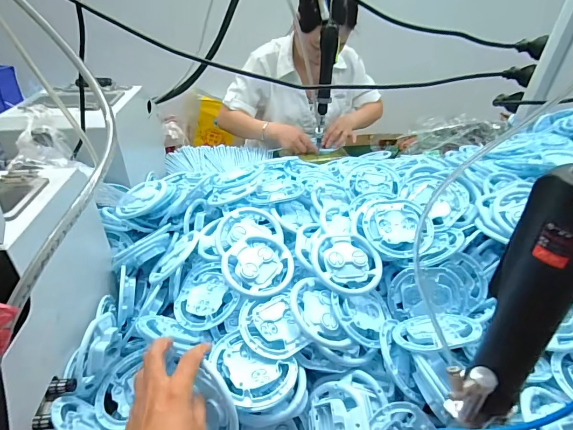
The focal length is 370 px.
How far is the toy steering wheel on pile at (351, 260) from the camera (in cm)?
54.5
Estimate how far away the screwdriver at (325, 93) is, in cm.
94.8
